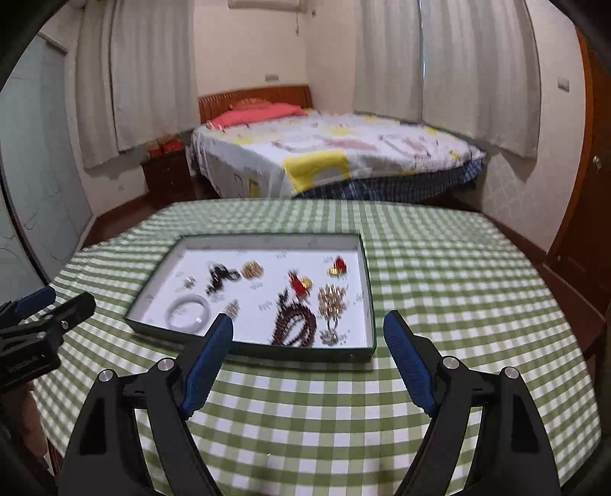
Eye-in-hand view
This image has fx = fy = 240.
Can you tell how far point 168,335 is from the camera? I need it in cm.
~23.8 cm

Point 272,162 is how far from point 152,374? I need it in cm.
~64.9 cm

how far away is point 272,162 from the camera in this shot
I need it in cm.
~63.1 cm

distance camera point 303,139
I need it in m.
~0.869 m

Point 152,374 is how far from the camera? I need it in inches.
~2.5 in

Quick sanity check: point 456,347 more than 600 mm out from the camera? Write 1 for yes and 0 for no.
0

